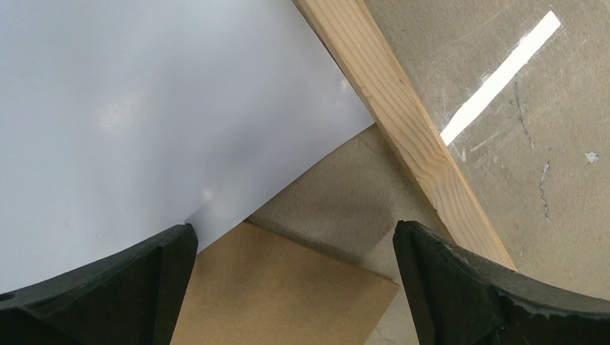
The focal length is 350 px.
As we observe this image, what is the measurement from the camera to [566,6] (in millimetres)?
135

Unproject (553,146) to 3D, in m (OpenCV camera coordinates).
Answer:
(0.111, -0.012, 0.151)

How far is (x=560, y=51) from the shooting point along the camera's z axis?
0.457 ft

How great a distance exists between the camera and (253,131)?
0.470 feet

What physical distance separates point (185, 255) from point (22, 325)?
7.7cm

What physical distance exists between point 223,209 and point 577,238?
0.556ft

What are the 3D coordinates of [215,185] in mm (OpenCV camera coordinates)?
(-38, 5, 149)

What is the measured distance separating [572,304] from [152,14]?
5.95 inches

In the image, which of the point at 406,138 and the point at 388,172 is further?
the point at 388,172

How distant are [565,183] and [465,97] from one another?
66mm

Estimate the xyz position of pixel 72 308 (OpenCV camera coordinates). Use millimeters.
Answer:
(-50, 29, 76)

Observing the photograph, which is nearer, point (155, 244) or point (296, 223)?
point (155, 244)

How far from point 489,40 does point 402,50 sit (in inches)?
1.42

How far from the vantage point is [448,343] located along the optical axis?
0.329 ft

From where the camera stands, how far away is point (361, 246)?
0.162m

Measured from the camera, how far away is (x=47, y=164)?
0.146 metres

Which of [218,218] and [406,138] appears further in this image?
[218,218]

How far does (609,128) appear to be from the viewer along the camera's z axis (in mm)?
149

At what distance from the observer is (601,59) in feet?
0.462

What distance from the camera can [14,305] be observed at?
0.066 m

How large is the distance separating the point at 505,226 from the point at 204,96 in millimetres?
148
